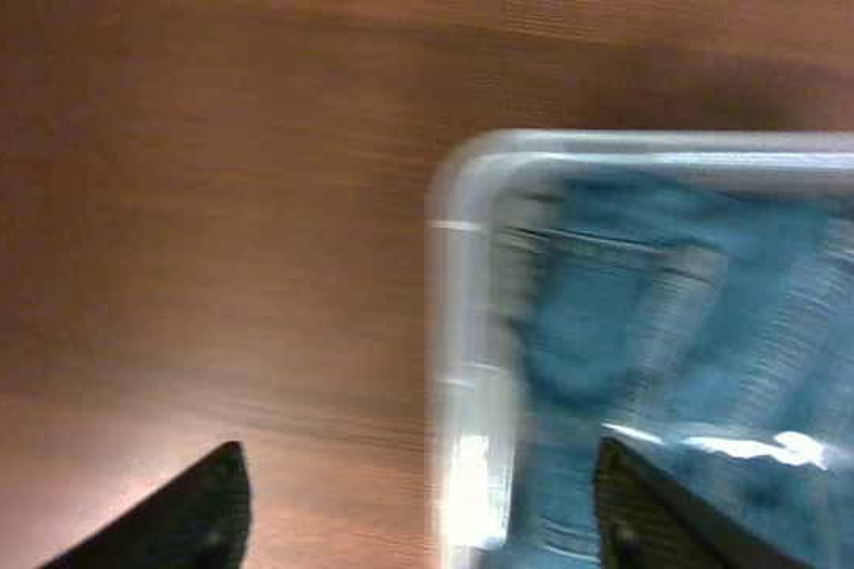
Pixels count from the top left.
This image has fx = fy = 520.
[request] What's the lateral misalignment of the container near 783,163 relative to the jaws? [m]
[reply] right: 0.204
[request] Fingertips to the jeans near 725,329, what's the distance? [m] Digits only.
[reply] 0.279
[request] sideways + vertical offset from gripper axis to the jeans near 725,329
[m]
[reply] right: 0.180, then down: 0.086
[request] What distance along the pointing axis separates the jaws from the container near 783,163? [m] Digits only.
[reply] 0.221
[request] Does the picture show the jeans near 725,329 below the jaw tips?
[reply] no
